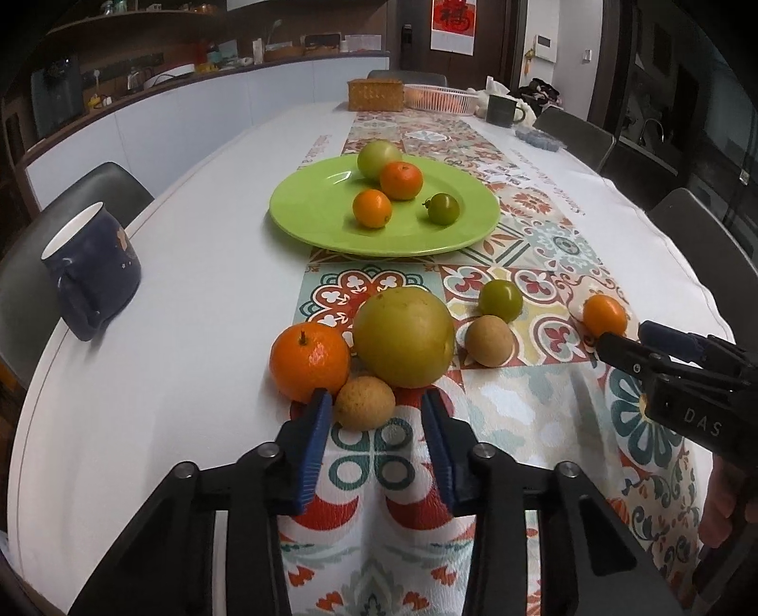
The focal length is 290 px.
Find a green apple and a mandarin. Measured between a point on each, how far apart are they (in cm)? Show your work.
Green apple: at (378, 158), depth ≈ 26.7 cm
Mandarin: at (311, 360), depth ≈ 12.6 cm
Offset across the image ≈ 18.8 cm
Depth offset = 26.7 - 12.6 = 14.1 cm
Distance = √(offset across the image² + depth offset²) = √(18.8² + 14.1²) = 23.5 cm
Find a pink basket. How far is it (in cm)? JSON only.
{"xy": [441, 98], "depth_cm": 65.5}
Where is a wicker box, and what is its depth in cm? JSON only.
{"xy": [375, 94], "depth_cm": 63.7}
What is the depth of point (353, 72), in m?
1.291
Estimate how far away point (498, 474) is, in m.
0.066
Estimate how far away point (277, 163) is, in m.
0.377
